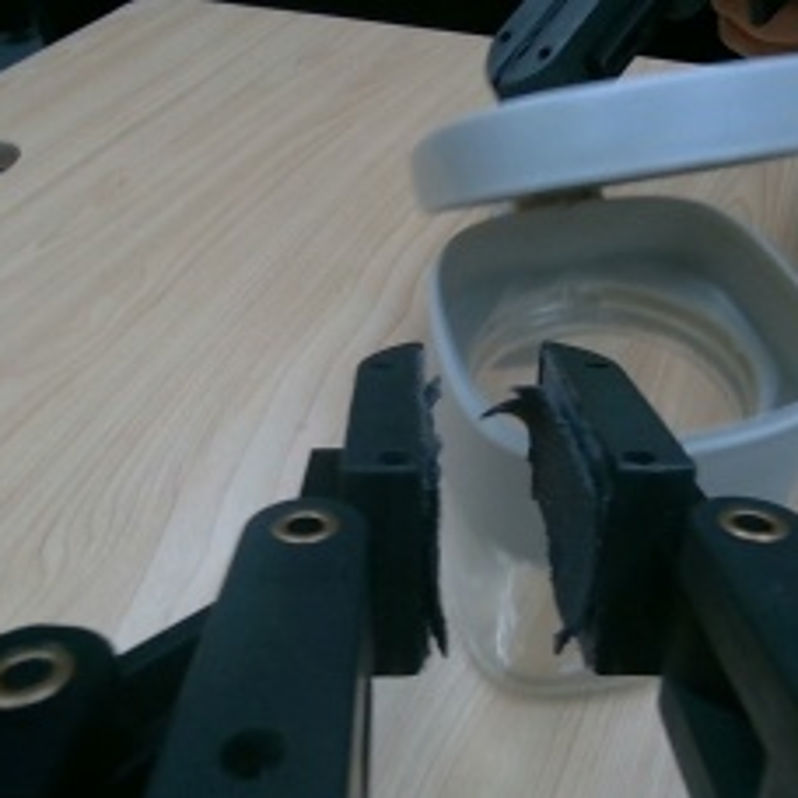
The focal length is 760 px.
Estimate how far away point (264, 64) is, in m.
0.497
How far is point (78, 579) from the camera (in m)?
0.240
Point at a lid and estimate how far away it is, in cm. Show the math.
Position in the image: (624, 131)
Edge pixels: (640, 79), (656, 172)
Apparent span = √((656 − 640)² + (172 − 79)²) = 94 px
Actual span ≈ 1.7 cm
Distance from the camera = focal length × actual span ÷ apparent span = 760 × 1.7 ÷ 94 = 13.7 cm
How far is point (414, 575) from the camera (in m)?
0.082
